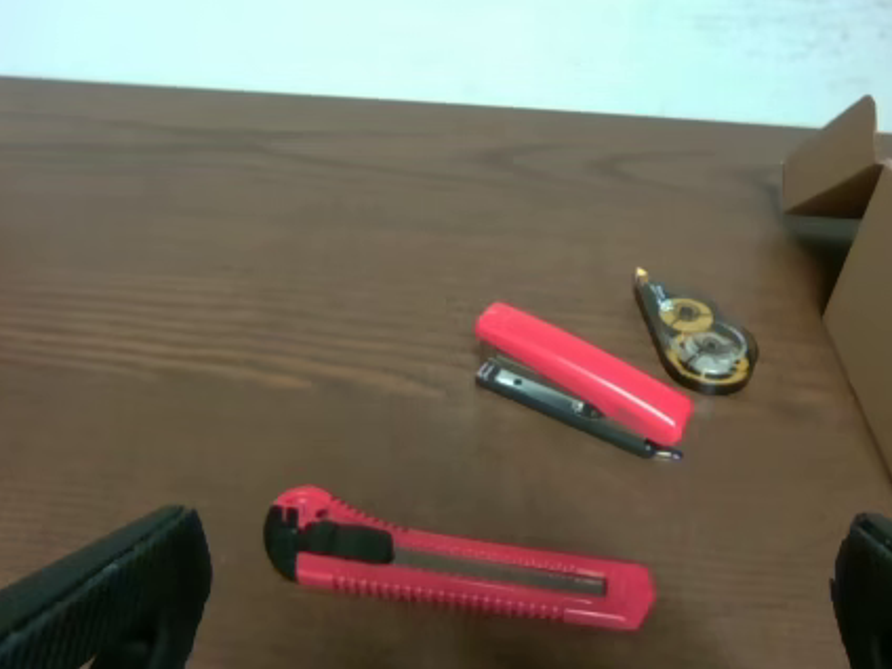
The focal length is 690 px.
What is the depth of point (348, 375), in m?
0.333
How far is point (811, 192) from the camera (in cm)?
41.6
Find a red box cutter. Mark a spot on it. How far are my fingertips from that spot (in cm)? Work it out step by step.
Where the fingertips would meet: at (511, 551), depth ≈ 9.5 cm
Red box cutter: at (461, 562), depth ≈ 24.9 cm
Forward = object depth − fingertip depth = 24.9 − 9.5 = 15.4 cm
Right of the fingertips ≈ -2.0 cm
Down from the fingertips ≈ 5.9 cm
Distance = √(forward² + right² + down²) = √(15.4² + (-2.0)² + 5.9²) = 16.6 cm
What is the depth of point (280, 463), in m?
0.290
